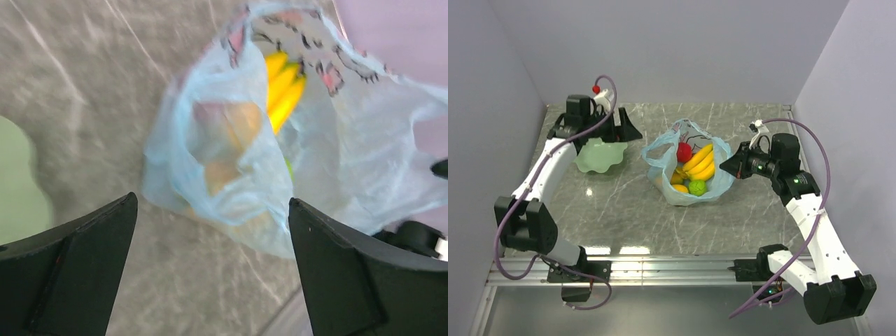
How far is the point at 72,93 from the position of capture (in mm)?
320

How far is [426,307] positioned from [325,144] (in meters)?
0.388

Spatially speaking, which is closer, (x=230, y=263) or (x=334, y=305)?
(x=334, y=305)

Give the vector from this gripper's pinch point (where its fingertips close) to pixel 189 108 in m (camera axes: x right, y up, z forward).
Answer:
(-0.025, 0.076, 0.111)

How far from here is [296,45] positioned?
0.361 meters

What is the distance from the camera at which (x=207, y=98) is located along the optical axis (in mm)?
264

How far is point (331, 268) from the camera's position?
9.0 cm

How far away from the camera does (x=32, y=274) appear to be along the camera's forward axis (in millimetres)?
69

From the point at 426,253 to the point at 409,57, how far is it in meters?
0.453

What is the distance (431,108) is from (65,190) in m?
0.416

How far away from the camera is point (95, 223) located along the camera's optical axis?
0.102m

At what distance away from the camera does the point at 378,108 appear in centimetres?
32.7

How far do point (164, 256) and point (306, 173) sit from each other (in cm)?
25.9

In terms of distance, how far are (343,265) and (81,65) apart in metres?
0.357

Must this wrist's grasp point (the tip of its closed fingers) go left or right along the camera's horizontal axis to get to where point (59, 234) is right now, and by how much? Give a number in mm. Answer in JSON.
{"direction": "left", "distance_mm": 48}

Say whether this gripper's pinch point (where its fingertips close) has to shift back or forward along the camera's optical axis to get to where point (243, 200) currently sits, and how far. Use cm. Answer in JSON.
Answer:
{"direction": "forward", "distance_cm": 10.8}

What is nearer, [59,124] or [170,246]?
[59,124]

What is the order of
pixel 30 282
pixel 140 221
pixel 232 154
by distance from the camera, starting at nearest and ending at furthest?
pixel 30 282
pixel 232 154
pixel 140 221

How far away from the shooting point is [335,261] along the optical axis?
0.287 ft

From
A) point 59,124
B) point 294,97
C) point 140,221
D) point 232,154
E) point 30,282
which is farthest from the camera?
point 294,97

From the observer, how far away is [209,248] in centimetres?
41.3

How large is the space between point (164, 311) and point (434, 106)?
409mm

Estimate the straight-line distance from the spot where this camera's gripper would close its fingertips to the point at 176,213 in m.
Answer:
0.248

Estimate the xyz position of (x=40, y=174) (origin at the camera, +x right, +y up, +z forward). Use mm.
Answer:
(-200, -5, 297)

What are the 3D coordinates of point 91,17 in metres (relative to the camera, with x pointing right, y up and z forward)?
(-0.164, 0.190, 0.338)

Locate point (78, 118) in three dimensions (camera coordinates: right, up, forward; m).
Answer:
(-0.172, 0.061, 0.322)
